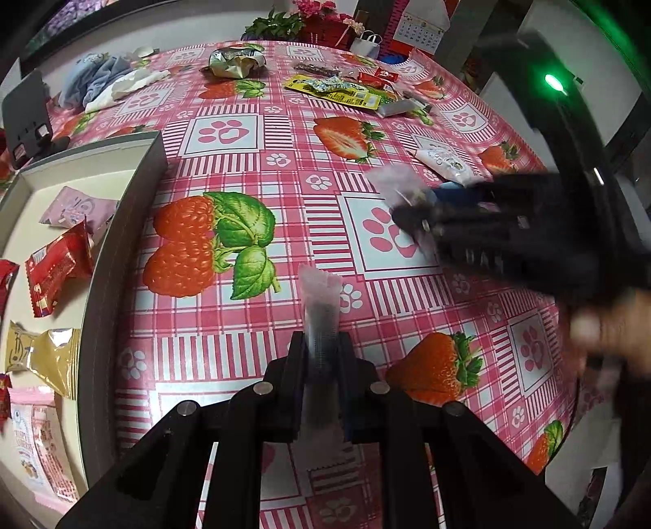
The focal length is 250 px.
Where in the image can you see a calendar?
[419, 32]

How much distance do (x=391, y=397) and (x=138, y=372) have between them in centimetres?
12.2

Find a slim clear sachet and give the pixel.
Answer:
[320, 301]

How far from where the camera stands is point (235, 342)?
0.396 ft

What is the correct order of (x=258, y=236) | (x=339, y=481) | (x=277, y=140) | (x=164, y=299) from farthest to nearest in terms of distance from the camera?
(x=277, y=140) → (x=258, y=236) → (x=164, y=299) → (x=339, y=481)

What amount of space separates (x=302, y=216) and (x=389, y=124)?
0.20 meters

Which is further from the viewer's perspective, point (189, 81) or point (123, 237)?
point (189, 81)

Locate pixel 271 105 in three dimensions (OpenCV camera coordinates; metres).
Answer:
(-0.053, -0.192, 0.226)

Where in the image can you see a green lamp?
[551, 81]

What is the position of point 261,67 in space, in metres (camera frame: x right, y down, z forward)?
(-0.095, -0.342, 0.290)

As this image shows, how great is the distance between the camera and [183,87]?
22.8cm

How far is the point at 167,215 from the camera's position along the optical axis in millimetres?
143

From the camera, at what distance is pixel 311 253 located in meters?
0.15

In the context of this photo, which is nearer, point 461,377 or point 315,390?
point 315,390

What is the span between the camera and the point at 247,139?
190 millimetres

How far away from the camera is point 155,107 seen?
19.9cm

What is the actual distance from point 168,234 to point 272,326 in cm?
9.0

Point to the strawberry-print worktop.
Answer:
[284, 171]

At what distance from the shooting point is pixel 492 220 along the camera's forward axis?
109 millimetres

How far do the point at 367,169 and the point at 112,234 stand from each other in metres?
0.20

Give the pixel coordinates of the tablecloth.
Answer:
(252, 171)

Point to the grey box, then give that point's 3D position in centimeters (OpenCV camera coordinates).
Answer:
(121, 227), at (-11.0, -2.8, 10.5)

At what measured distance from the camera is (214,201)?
0.508 ft
